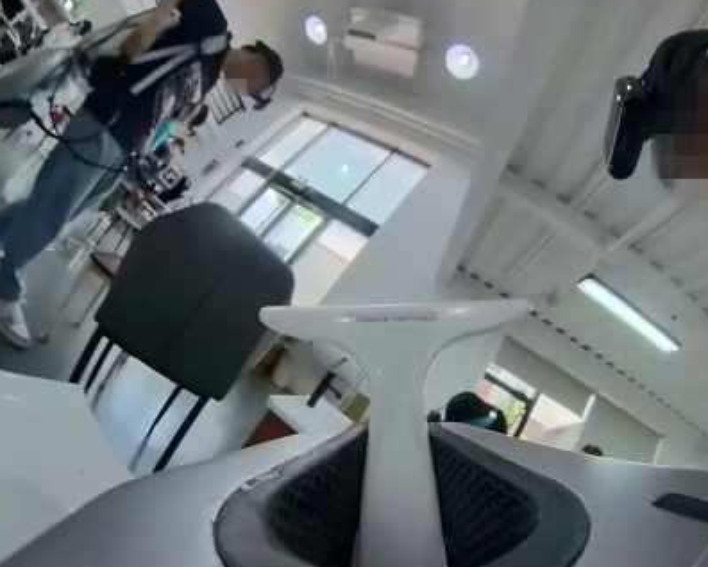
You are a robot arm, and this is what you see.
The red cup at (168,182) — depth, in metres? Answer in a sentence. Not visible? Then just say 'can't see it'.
can't see it
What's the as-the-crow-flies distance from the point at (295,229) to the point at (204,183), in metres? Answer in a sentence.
The direct distance between the point at (295,229) and the point at (204,183) works out to 2.30 meters.
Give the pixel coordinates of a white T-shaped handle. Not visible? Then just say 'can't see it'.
(399,426)
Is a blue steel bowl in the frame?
no
